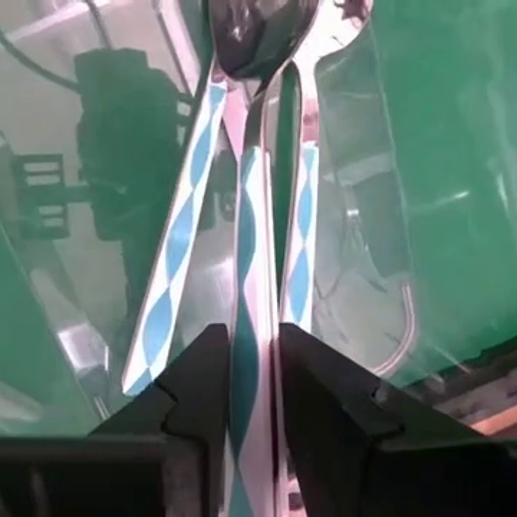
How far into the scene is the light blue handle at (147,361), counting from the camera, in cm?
around 18.1 centimetres
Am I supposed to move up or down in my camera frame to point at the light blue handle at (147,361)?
down
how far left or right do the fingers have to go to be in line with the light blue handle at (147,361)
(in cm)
3.2 centimetres to the left
